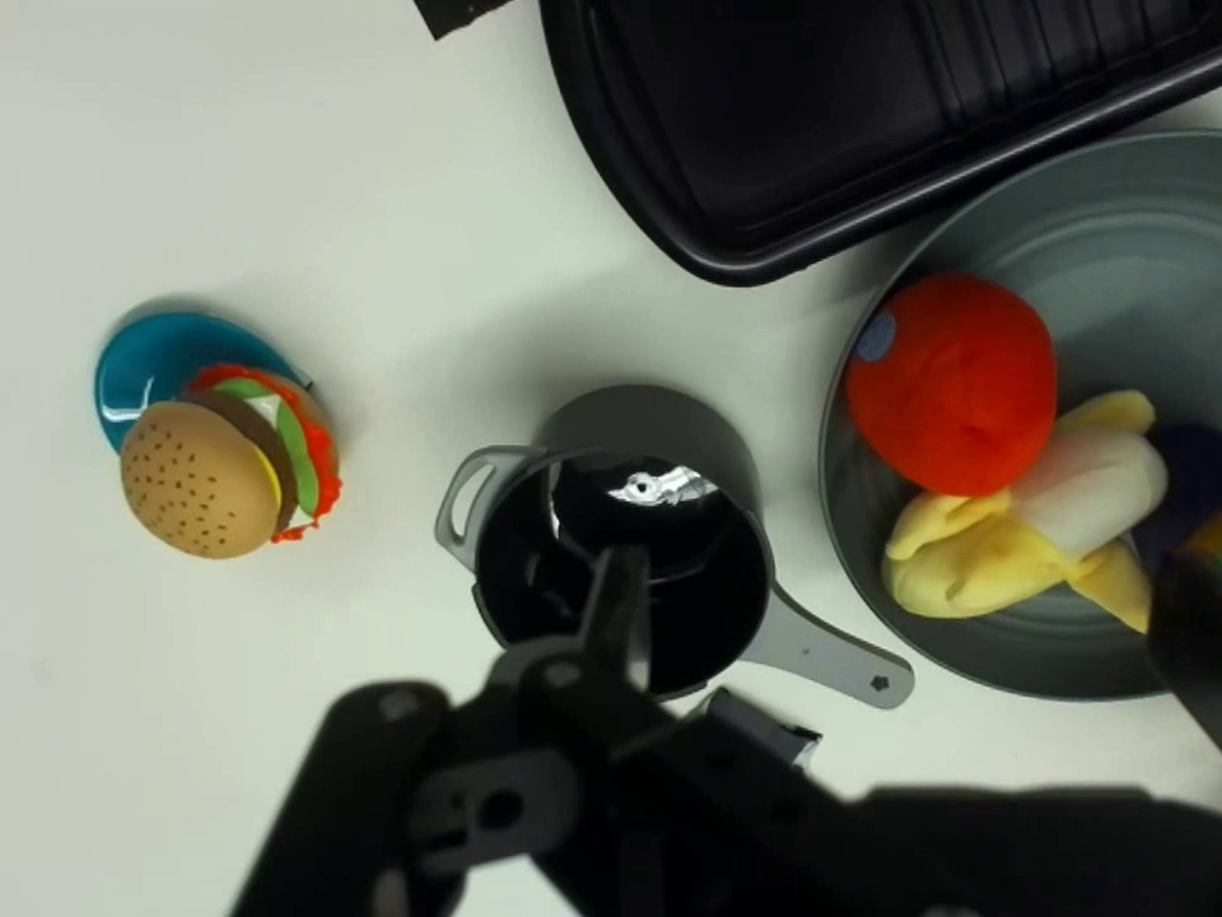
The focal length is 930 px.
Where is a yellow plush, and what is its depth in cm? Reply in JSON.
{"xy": [980, 549], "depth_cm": 36.6}
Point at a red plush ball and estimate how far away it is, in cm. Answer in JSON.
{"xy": [951, 367], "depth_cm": 32.1}
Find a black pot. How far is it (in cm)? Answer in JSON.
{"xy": [555, 513], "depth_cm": 43.0}
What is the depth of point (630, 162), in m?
0.342
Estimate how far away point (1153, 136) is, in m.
0.322
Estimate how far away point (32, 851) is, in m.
0.549
